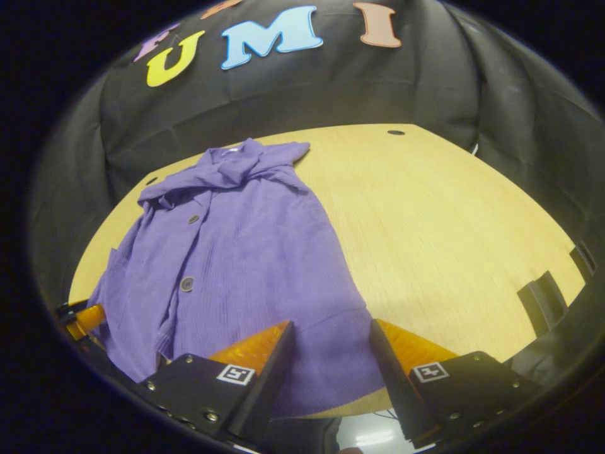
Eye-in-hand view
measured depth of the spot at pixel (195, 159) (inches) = 24.8
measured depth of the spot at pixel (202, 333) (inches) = 5.8
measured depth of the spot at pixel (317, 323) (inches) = 5.7
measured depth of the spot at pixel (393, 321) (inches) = 5.4
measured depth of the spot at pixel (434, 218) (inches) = 8.4
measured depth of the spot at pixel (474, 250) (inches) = 6.4
